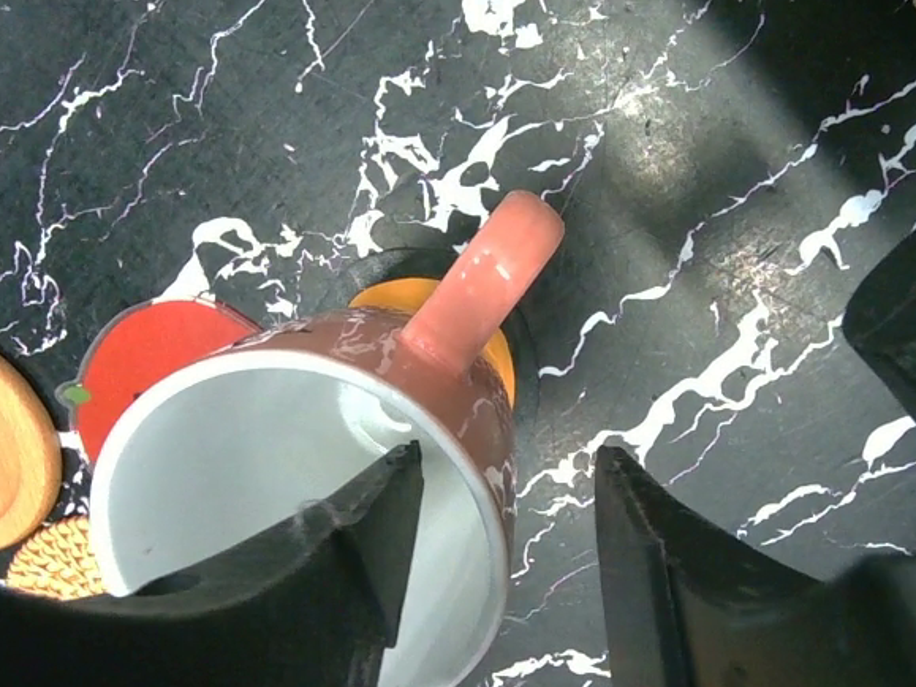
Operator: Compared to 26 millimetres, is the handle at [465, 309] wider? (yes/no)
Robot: No
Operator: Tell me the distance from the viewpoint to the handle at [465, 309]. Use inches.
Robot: 5.1
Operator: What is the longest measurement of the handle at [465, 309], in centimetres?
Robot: 3.7
